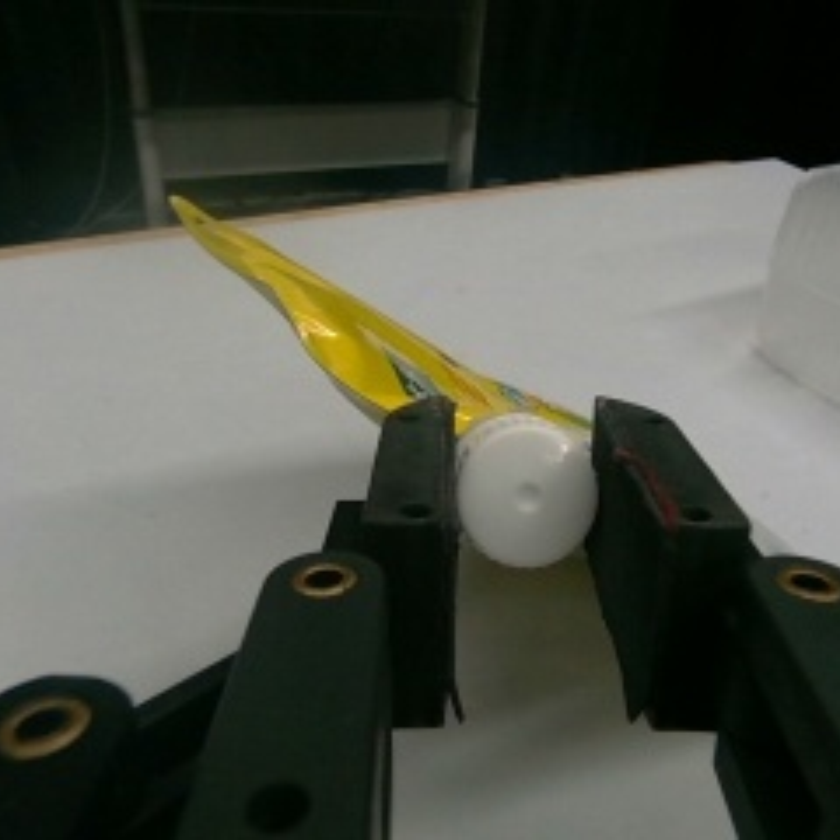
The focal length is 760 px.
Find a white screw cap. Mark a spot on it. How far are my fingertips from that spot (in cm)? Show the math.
Where the fingertips would meet: pixel (513, 470), depth ≈ 11.4 cm
White screw cap: pixel (526, 481), depth ≈ 10.0 cm
Ahead = object depth - fingertip depth = 10.0 - 11.4 = -1.4 cm
Right of the fingertips ≈ 0.1 cm
Down from the fingertips ≈ 0.0 cm
Distance = √(ahead² + right² + down²) = √((-1.4)² + 0.1² + 0.0²) = 1.4 cm
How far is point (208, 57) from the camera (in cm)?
157.0
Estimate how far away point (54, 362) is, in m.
0.346
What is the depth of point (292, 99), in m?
1.694
